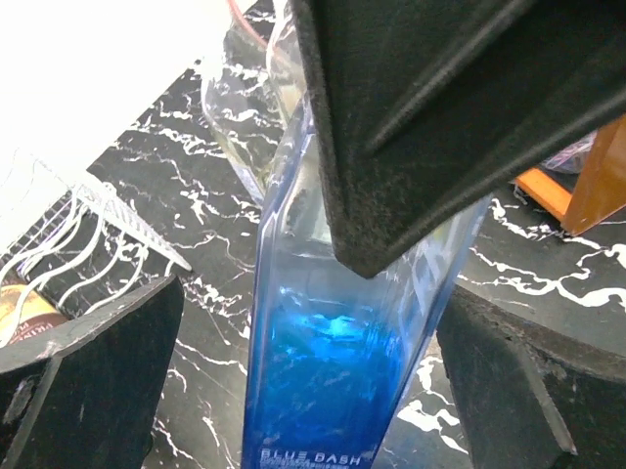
From the camera's point of view, is pixel (x=390, y=226) or pixel (x=508, y=281) farther away?
pixel (x=508, y=281)
What is the Euclidean distance between pixel (x=592, y=234) and pixel (x=547, y=366), in cm? Digits only.
33.3
Is pixel (x=547, y=366) farther from the camera than pixel (x=200, y=78), or is it the other way around?
pixel (x=200, y=78)
What distance separates pixel (x=592, y=234) from the camera, in cm? Digits only.
35.0
which one is more distant pixel (x=92, y=416) or pixel (x=46, y=142)
pixel (x=46, y=142)
I'd like to know the distance between pixel (x=390, y=226) and pixel (x=508, y=281). [cm] Digits only.
29.3
